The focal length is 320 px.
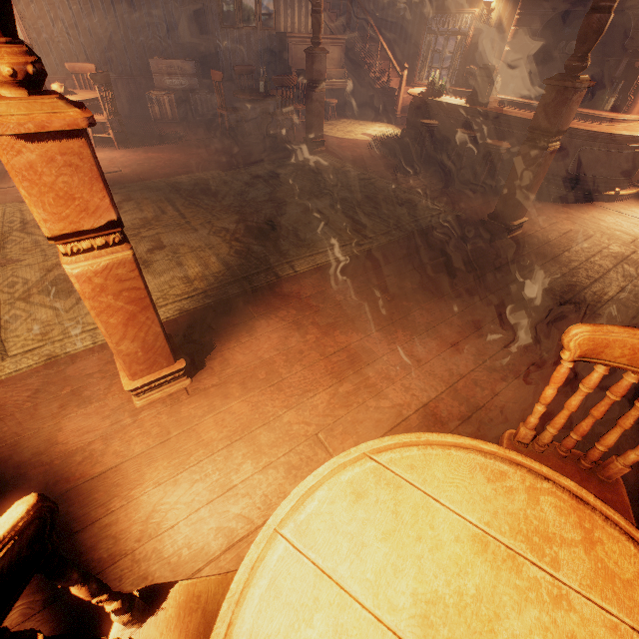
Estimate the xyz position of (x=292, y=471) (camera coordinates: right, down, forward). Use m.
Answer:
(-0.16, 0.89, 1.87)

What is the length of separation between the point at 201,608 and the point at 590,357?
160 cm

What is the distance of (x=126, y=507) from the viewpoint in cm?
170

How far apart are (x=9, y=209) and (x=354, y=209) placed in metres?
4.58

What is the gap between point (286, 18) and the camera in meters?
8.43

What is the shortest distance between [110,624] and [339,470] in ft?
4.18

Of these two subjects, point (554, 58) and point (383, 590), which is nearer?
point (383, 590)

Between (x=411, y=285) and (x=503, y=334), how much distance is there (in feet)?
3.18

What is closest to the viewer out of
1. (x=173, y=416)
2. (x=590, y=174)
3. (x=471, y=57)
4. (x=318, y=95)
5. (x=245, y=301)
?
(x=173, y=416)

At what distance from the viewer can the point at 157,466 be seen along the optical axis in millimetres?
1859

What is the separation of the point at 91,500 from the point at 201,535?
25.4 inches

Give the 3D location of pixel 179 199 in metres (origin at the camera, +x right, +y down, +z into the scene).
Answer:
(-2.02, -1.73, 4.60)

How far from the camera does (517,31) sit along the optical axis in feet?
22.9

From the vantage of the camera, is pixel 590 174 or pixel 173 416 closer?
pixel 173 416

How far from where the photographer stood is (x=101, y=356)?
2445 mm

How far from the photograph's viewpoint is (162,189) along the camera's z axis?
4840 mm

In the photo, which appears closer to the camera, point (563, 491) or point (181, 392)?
point (563, 491)

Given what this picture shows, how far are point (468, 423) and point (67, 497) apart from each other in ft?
7.92

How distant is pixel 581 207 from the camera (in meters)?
5.11

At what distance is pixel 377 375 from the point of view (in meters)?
2.42

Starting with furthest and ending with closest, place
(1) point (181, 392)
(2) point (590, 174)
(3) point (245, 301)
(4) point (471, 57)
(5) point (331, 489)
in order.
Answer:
(4) point (471, 57)
(2) point (590, 174)
(3) point (245, 301)
(1) point (181, 392)
(5) point (331, 489)

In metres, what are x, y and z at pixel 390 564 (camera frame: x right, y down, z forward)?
(0.20, 0.70, 0.91)

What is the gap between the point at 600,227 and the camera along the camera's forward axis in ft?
15.0
